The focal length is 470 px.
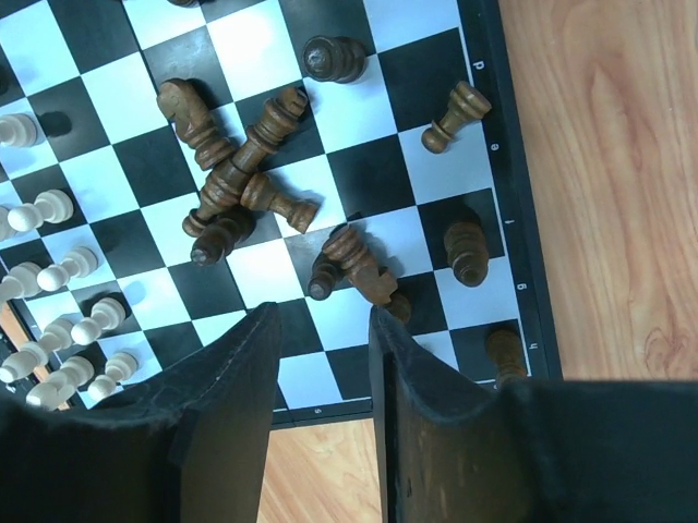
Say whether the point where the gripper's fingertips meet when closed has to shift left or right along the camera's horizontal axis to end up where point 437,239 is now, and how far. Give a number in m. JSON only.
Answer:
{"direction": "right", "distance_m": 0.047}

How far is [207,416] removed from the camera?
7.1cm

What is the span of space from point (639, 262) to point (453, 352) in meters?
0.094

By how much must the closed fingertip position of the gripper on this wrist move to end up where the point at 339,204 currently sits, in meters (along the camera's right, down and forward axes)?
(0.004, -0.042, 0.058)

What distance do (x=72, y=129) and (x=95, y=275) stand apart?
0.075m

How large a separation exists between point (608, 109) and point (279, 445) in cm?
25.3

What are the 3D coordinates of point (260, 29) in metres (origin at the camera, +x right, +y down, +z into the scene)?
(-0.036, -0.093, 0.185)

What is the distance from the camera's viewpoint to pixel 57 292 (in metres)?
0.251

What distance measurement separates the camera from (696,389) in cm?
3.5

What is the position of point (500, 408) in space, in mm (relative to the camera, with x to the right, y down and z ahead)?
(11, 11, 35)

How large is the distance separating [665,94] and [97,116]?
0.242 m

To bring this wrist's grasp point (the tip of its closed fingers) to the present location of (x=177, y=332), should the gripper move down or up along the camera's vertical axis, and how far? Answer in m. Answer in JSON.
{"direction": "down", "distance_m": 0.021}

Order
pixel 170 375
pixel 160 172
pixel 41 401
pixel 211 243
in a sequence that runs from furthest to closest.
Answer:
pixel 41 401
pixel 160 172
pixel 211 243
pixel 170 375

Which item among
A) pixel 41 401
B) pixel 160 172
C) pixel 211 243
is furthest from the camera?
pixel 41 401

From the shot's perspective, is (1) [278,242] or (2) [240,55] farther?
(1) [278,242]

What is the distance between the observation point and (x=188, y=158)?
0.210 metres

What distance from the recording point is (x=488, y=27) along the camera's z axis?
0.172 m

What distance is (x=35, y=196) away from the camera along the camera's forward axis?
230mm

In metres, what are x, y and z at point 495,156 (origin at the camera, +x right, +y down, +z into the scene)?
(0.059, -0.043, 0.189)

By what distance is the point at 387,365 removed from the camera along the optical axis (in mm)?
93

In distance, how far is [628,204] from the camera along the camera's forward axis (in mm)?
204

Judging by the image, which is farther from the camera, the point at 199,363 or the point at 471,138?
the point at 471,138

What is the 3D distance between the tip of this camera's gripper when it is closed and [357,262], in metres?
0.056

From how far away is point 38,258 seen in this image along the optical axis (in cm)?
24.5

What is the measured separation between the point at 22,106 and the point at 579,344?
0.291 m
